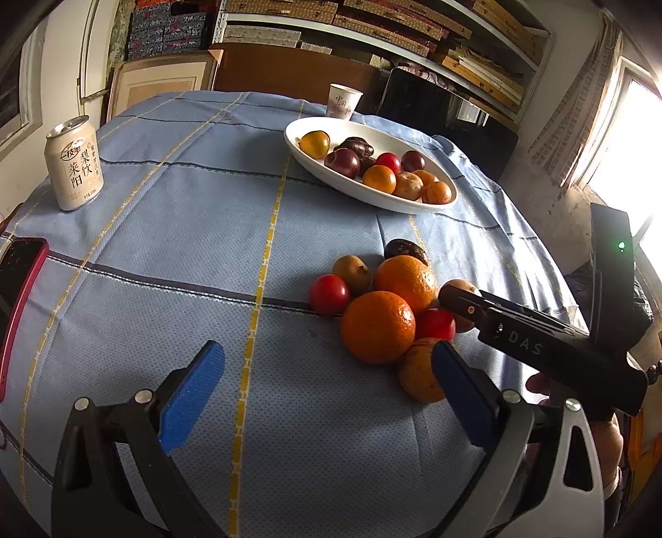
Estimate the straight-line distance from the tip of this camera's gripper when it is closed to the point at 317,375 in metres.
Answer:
0.030

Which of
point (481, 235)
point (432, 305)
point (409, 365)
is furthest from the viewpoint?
point (481, 235)

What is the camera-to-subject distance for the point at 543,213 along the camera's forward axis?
3.658 ft

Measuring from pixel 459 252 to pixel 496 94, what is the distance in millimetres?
1560

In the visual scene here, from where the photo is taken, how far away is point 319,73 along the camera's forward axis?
3.256ft

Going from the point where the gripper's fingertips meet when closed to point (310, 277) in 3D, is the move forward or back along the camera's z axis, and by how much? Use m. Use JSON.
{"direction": "forward", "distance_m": 0.063}

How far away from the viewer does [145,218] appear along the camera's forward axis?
184 millimetres

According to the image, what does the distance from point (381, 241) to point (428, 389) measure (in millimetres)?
153

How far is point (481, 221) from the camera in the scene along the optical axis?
0.365m

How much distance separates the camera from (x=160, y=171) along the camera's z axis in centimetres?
23.1

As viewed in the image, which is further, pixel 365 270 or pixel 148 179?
pixel 148 179

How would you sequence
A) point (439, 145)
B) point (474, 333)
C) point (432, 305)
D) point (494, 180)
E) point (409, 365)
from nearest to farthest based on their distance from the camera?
point (409, 365) < point (432, 305) < point (474, 333) < point (439, 145) < point (494, 180)

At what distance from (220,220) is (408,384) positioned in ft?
0.639

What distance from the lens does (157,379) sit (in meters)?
0.112

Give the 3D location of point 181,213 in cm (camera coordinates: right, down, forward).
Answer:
(-13.3, -5.4, 19.9)

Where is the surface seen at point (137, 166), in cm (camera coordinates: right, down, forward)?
(-23.2, -13.0, 22.6)

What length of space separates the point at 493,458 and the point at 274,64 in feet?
4.699

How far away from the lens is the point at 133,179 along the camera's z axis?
0.695 ft

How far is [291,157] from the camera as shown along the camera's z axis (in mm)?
314

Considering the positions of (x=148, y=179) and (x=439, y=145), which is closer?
(x=148, y=179)

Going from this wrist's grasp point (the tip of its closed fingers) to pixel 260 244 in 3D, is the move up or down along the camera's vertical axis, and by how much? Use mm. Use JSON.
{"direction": "up", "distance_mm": 58}

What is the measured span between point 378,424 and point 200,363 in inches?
4.15

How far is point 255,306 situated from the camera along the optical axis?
164 mm

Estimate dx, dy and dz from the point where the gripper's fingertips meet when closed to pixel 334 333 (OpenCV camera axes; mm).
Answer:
(5, 5, 37)

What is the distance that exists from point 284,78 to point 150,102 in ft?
2.883

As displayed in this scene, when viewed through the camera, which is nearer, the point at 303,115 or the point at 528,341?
the point at 528,341

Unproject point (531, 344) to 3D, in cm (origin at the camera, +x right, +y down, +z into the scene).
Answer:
(10.5, 3.7, 9.7)
